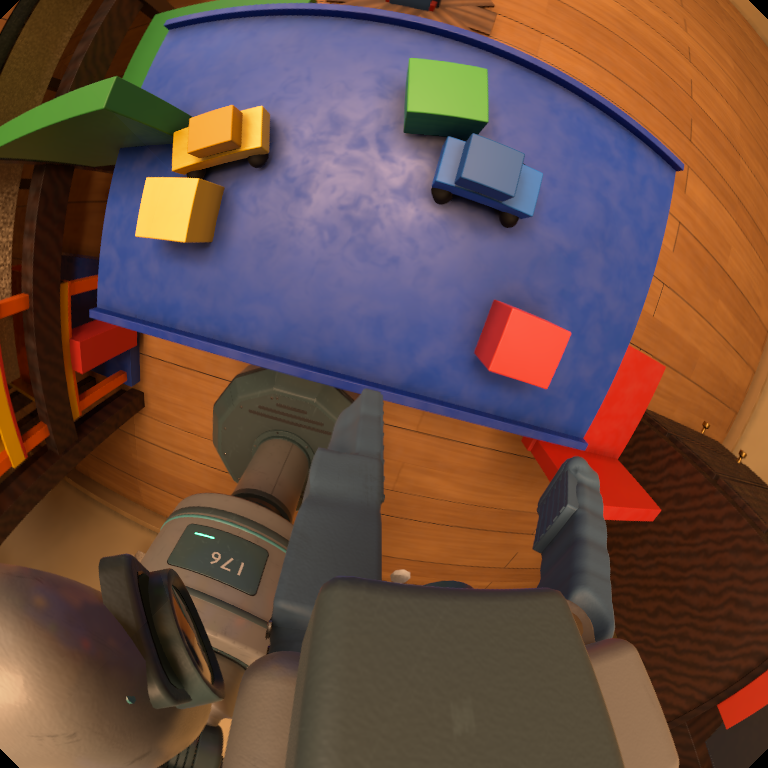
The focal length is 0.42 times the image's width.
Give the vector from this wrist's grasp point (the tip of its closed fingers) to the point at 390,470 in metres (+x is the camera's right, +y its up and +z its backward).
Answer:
(0.028, -0.300, -0.995)

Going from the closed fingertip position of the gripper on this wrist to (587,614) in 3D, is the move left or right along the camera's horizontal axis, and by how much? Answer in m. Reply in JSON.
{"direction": "right", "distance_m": 0.060}

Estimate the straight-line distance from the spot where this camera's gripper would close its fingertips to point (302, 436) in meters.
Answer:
0.75

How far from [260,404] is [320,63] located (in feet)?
2.55

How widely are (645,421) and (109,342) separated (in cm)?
182.5

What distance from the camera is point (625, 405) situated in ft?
2.36

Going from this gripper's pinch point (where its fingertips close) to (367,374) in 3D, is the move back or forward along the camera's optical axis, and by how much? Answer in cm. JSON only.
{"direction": "forward", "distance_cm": 29.1}

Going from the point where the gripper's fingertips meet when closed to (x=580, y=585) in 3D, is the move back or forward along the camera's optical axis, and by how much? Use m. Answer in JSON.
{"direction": "back", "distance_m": 0.084}

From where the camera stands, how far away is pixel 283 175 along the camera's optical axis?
1.097 feet

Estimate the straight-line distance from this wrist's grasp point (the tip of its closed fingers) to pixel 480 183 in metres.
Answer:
0.27

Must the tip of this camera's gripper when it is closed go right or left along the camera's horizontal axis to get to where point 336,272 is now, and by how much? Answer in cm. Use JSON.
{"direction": "left", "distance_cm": 5.7}

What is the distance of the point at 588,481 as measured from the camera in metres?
0.12

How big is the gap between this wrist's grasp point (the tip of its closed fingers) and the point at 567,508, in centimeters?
9.3

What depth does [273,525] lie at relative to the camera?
1.597ft

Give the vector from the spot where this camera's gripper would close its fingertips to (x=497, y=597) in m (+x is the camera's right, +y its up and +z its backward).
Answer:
(0.017, -0.006, 0.121)

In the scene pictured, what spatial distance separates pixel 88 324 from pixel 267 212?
86.9 cm

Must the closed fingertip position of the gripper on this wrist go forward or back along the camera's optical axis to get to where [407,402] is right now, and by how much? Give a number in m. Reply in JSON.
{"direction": "forward", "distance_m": 0.286}

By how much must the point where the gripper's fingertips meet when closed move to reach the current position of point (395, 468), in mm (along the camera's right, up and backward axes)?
(46, -291, -992)

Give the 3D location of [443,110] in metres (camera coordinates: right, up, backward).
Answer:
(0.063, 0.291, -0.247)

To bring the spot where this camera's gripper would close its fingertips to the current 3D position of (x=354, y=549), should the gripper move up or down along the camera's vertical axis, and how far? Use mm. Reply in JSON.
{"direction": "down", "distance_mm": 17}
